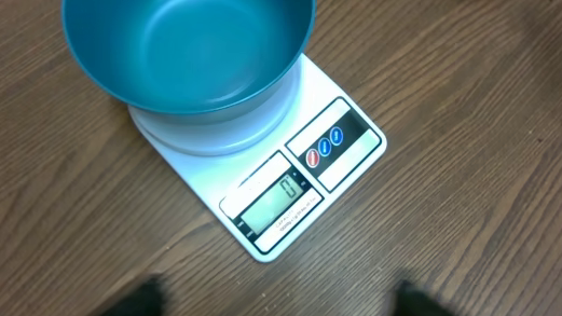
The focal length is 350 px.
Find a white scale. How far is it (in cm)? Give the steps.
Position in the image: (269, 164)
Edge pixels: (194, 190), (323, 73)
Size in the image = √((323 - 194)² + (190 - 73)²) = 174 px
True size ≈ 14.9 cm
Depth = focal length × true size / size in the image = 350 × 14.9 / 174 = 30.0 cm
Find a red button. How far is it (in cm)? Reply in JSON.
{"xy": [312, 153], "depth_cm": 29.2}
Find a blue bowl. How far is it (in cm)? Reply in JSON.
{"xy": [186, 40], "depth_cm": 28.8}
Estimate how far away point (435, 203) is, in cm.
30.5
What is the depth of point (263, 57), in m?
0.290
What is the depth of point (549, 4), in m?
0.364
